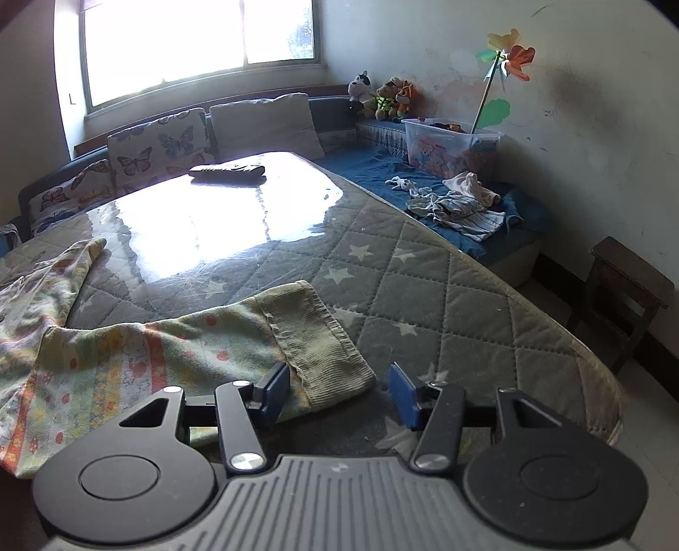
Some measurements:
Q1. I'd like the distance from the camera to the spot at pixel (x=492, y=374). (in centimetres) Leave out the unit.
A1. 17.1

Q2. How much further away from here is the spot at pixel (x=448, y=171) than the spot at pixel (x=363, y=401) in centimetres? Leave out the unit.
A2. 111.8

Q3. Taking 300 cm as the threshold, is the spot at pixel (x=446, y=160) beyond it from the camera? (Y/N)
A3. N

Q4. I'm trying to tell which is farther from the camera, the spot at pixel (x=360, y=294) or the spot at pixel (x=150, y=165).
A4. spot at pixel (x=150, y=165)

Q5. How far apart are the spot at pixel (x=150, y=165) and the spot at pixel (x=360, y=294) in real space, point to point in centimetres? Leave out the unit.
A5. 173.2

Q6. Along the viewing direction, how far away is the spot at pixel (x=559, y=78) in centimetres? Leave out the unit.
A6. 81.6

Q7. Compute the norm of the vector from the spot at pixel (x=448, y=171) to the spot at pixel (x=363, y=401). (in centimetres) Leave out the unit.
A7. 135.1

